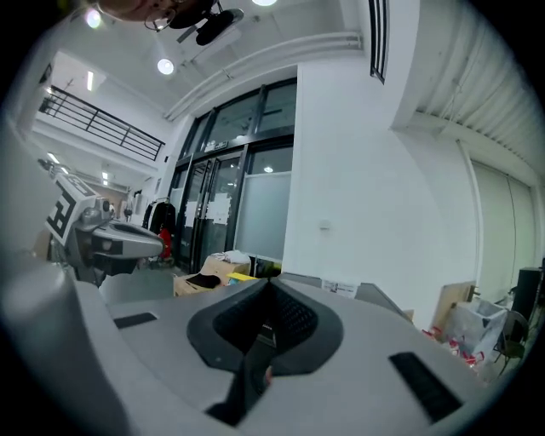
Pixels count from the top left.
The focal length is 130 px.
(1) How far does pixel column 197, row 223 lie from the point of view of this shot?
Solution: 224.6 centimetres
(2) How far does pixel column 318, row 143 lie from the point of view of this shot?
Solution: 130.2 centimetres
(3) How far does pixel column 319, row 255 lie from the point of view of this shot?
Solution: 114.3 centimetres
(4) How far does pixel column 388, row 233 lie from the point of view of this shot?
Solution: 91.4 centimetres
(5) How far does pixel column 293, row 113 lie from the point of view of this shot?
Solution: 197.6 centimetres
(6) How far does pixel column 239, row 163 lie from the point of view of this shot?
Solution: 205.2 centimetres
